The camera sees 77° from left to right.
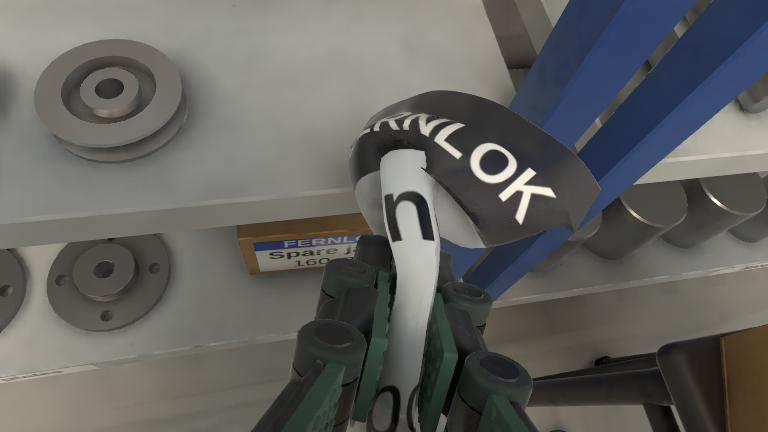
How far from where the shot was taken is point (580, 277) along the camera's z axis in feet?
2.30

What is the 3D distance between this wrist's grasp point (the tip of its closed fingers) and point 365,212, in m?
0.04

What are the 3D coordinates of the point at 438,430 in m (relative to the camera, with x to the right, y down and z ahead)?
(0.017, 0.067, 0.150)

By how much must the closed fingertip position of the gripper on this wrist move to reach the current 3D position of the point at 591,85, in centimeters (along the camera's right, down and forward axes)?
(10.0, -9.3, 7.6)

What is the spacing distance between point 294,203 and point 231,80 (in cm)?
9.9

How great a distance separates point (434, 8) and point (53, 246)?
0.56 m

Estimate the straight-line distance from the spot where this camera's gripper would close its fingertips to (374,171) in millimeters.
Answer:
45

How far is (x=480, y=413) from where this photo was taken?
0.11 m

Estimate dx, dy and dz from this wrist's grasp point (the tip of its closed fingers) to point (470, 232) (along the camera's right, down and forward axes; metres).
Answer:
(0.025, -0.021, 0.003)

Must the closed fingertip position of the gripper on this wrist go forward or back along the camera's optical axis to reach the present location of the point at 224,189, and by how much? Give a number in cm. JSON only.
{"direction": "forward", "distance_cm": 12.1}

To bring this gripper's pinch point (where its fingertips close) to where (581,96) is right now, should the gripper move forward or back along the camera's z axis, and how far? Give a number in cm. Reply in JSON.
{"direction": "forward", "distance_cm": 8.3}

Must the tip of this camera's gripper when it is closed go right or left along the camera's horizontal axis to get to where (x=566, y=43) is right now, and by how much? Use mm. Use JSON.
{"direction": "right", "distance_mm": 85}

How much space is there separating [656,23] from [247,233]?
1.426ft

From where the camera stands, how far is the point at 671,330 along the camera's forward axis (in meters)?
0.91

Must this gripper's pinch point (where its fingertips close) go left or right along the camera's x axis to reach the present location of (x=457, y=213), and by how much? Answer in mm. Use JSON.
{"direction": "right", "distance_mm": 21}

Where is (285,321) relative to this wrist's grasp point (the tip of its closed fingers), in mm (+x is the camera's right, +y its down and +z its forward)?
(-131, 108, 447)

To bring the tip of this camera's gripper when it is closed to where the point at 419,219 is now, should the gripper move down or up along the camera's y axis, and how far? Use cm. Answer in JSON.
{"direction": "up", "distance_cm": 2.6}

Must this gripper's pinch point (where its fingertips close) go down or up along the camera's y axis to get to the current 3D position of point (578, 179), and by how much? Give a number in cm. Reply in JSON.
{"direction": "up", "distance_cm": 3.9}

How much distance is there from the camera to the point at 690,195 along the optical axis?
0.68 meters

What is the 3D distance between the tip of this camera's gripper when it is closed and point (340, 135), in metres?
0.17
